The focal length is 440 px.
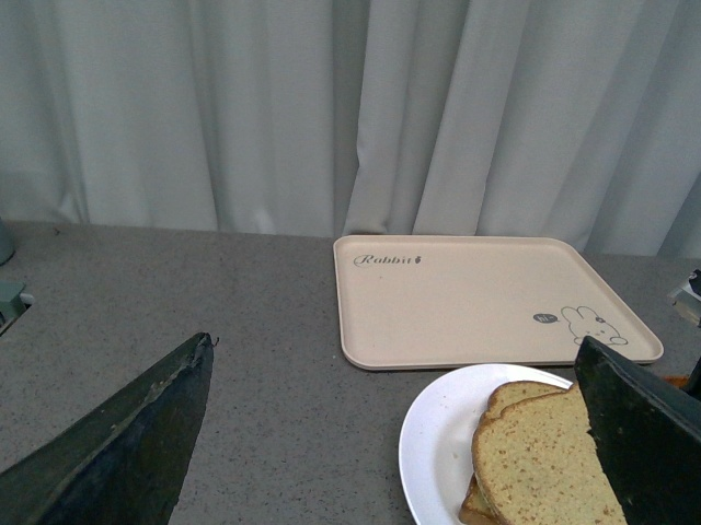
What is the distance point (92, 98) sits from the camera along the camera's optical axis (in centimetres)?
56.6

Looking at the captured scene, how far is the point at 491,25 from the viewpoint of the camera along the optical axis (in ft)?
1.68

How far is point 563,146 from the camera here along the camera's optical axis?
1.996 feet

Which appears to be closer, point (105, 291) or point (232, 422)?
point (232, 422)

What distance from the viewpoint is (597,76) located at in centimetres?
55.7

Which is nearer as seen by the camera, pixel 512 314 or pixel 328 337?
pixel 328 337

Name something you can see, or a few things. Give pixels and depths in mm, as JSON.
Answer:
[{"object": "plate", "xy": [438, 439], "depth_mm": 377}]

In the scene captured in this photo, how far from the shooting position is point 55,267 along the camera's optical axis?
1.899ft

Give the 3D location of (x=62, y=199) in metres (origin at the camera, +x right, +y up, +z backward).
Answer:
(-0.442, 0.107, -0.666)

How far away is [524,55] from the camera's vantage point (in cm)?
55.2

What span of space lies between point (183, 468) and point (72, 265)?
60.4 cm

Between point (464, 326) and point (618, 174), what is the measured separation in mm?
366

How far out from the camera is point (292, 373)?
45.1 cm

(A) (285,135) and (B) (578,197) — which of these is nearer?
(A) (285,135)

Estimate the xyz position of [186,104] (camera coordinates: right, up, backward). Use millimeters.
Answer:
(-216, 217, -574)

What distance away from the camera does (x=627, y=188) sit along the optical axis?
0.67 meters

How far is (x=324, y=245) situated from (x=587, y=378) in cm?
58.6

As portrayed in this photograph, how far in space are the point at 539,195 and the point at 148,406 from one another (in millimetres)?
679
